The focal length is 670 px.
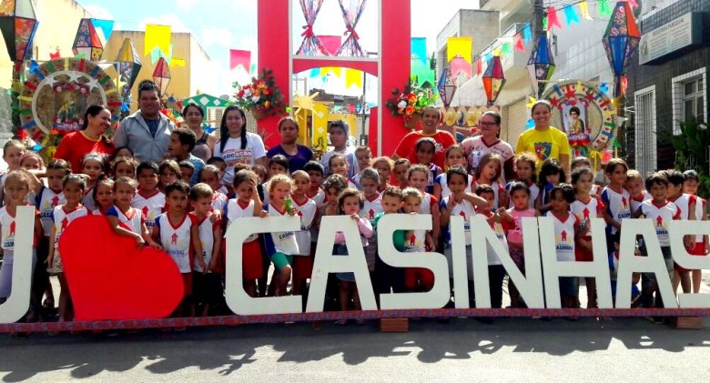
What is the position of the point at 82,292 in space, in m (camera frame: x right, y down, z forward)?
(-1.91, 0.71, 4.71)

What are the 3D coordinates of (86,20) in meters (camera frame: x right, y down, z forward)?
(-7.19, -4.57, 17.98)

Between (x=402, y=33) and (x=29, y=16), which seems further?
(x=402, y=33)

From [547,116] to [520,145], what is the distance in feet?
1.42

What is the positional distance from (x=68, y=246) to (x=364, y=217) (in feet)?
7.26

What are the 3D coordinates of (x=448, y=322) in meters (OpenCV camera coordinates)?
(0.73, 1.02, 5.26)

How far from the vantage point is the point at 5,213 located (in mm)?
4992

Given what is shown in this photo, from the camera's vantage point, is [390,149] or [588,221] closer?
[588,221]

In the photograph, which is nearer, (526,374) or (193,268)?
(526,374)

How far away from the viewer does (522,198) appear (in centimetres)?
555

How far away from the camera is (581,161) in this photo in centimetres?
630

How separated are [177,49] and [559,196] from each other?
33009mm

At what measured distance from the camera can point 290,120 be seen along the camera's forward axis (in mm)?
6684

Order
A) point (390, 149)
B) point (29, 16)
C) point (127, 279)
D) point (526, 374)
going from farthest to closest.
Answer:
1. point (390, 149)
2. point (29, 16)
3. point (127, 279)
4. point (526, 374)

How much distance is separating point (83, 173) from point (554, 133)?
14.8 ft

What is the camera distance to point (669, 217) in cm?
559

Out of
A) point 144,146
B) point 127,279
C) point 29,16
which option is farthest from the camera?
point 29,16

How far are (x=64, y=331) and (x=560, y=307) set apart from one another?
3681 millimetres

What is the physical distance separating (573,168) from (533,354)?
2.32m

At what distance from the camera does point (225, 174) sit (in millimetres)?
6316

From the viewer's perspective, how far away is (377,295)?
5.36 m

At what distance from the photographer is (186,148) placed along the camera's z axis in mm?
6039

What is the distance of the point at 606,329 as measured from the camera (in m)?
5.10
